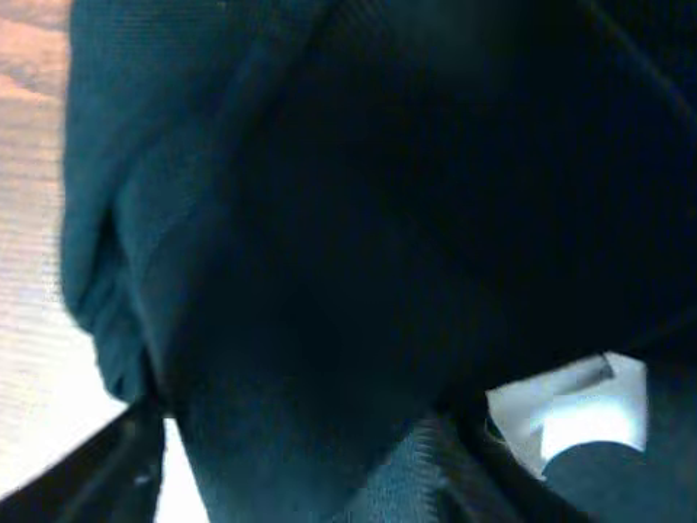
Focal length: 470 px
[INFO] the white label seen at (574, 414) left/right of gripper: right
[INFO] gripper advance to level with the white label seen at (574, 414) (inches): 1.2
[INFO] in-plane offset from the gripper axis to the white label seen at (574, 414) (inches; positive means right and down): [3.1, 0.9]
